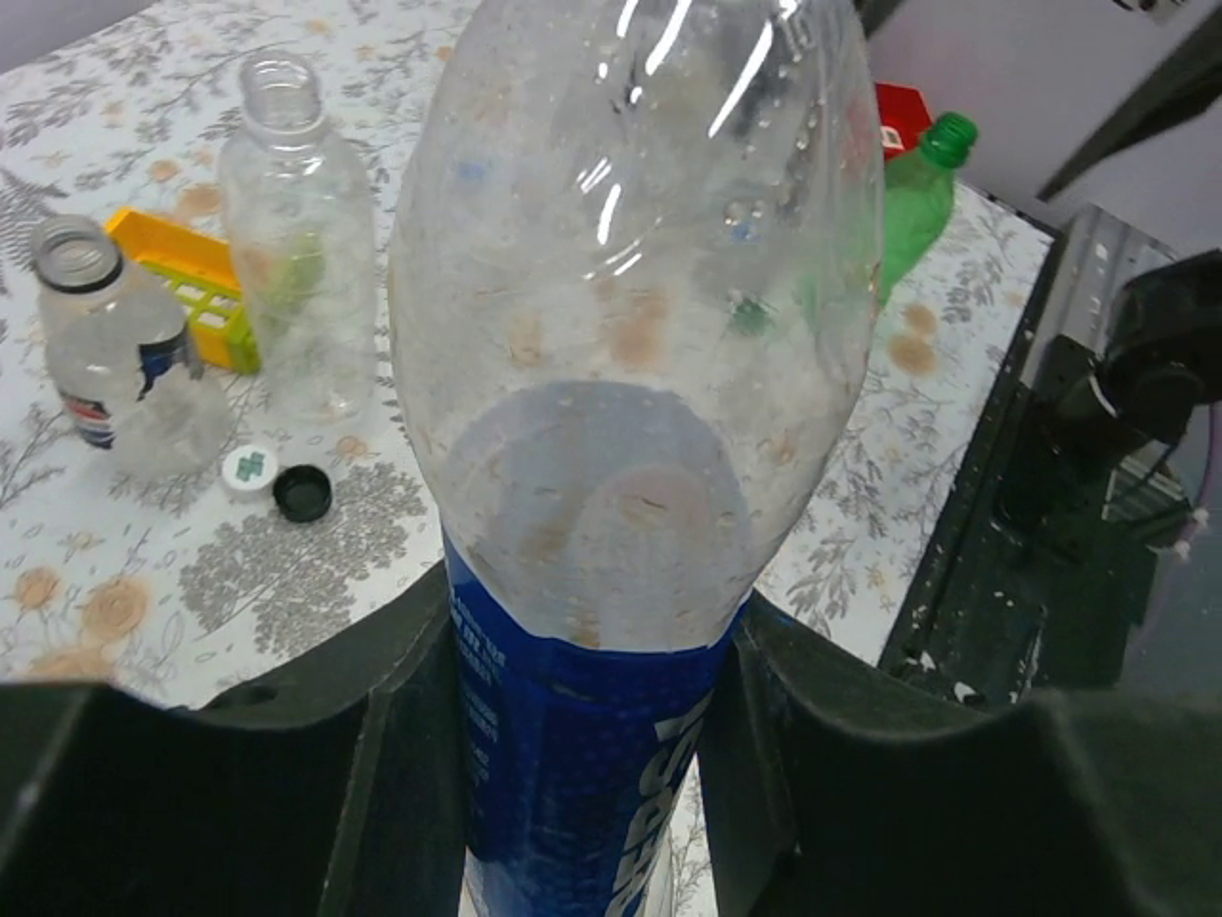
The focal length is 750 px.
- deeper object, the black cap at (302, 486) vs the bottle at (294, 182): black cap
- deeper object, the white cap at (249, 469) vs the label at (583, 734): white cap
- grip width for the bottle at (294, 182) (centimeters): 5.9
